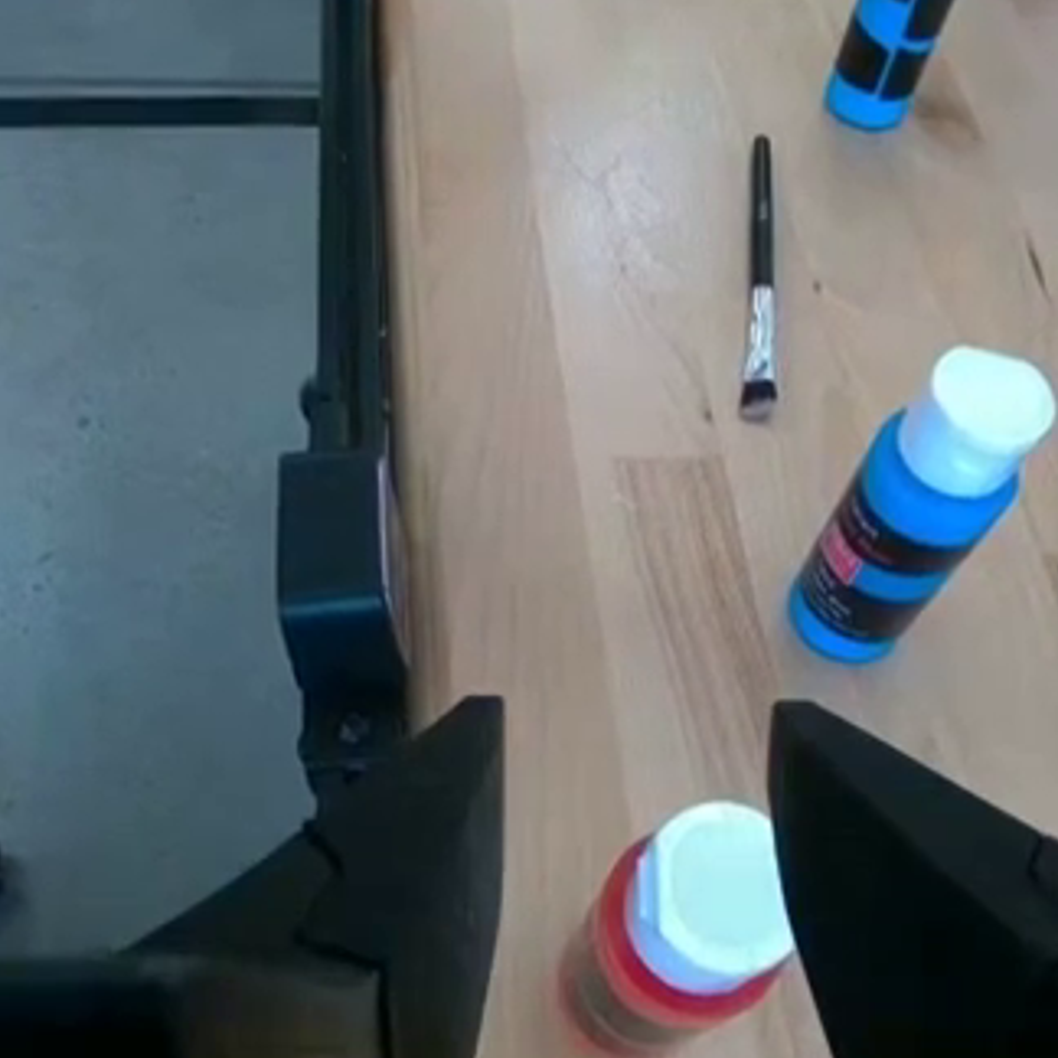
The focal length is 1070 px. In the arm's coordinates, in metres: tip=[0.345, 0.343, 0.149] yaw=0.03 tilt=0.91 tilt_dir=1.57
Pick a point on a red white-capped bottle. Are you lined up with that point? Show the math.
Red white-capped bottle: at (677, 935)
Where the gripper would land if lowered vertically: (583, 953)
Error right in the image ≈ 0.011 m
Error up in the image ≈ -0.005 m
Image right, in the arm's axes = (cos(yaw), sin(yaw)) = (cos(0.03), sin(0.03)) = (1.000, 0.030)
Image up, in the arm's axes = (-sin(yaw), cos(yaw)) = (-0.030, 1.000)
Move = error right × image right + error up × image up = 0.011 × (1.000, 0.030) + (-0.005) × (-0.030, 1.000) = (0.011, -0.005) m
Target = tip + move = (0.345, 0.343) + (0.011, -0.005) = (0.356, 0.338) m
Length of the move = √(0.011² + (-0.005)²) = 0.012 m
Lined up (within 0.02 m)? 0.012 < 0.02, so yes
